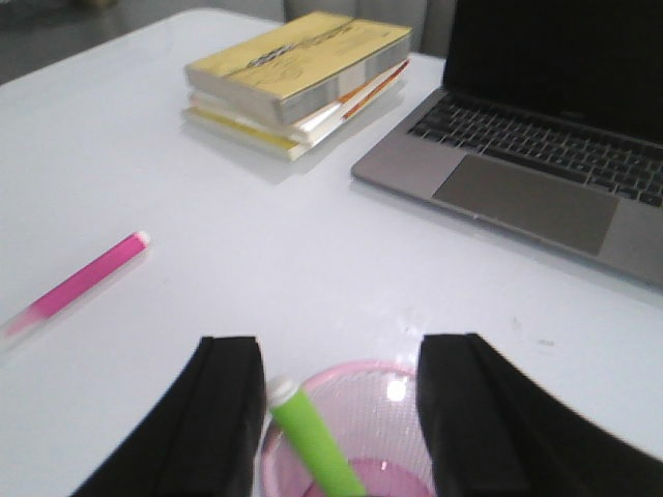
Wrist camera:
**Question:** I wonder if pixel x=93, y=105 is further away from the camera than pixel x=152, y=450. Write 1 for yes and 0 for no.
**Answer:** 1

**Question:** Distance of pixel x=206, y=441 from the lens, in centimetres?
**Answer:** approximately 8.1 cm

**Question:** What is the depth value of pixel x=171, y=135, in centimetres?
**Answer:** approximately 56.6 cm

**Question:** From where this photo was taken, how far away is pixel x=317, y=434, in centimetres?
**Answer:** approximately 18.9 cm

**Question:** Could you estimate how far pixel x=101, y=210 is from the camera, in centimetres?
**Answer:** approximately 46.7 cm

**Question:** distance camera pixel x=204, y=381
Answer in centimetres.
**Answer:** approximately 9.6 cm

